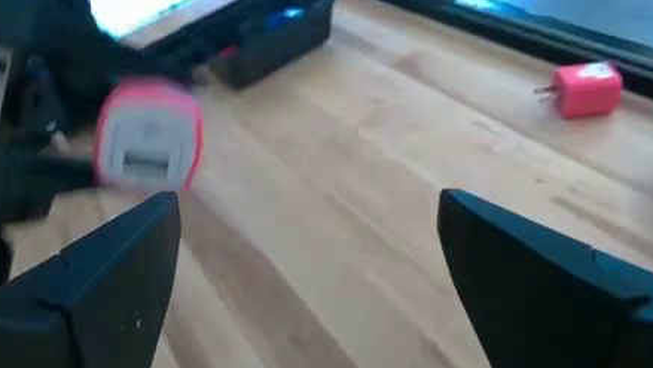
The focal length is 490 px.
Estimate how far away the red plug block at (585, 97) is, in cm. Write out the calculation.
Real size ≈ 4.2 cm
Edges: (582, 64), (587, 117)
Apparent size = √((587 − 582)² + (117 − 64)²) = 53 px
Distance from the camera = focal length × real size ÷ apparent size = 490 × 4.2 ÷ 53 = 38.8 cm
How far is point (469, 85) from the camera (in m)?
0.450
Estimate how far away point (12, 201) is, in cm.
16.1
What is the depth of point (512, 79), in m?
0.441
